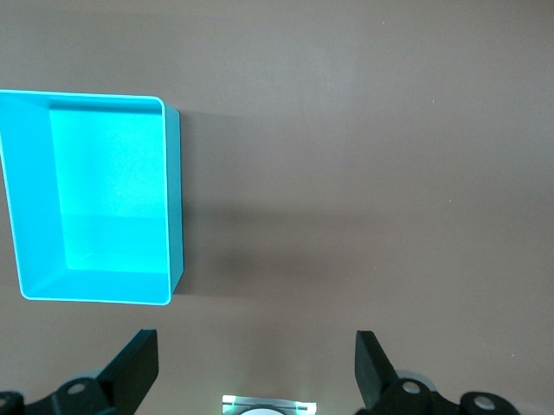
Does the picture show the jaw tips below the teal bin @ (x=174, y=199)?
yes
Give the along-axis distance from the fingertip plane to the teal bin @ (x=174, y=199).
39.0 centimeters
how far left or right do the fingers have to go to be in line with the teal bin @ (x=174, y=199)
16.3 centimeters to the left
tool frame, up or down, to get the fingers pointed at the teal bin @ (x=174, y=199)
up
